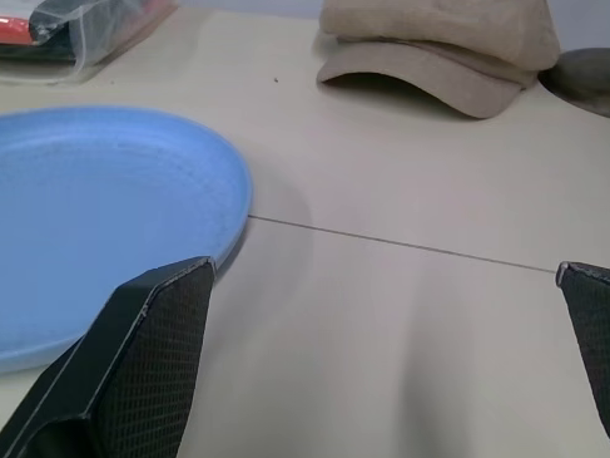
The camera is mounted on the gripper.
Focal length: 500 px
How far back from the lens is pixel (x=301, y=95) in millimetres?
417 mm.
camera to pixel (x=132, y=58) distance pls
[millimetres]
467 mm.
what is distance of pixel (x=228, y=139) to the camera
[millimetres]
349 mm.
Determine the distance from pixel (x=301, y=95) to pixel (x=391, y=429). [millimetres]
308 mm.
Give me the range from the camera to pixel (x=391, y=429). [millimetres]
169 mm.
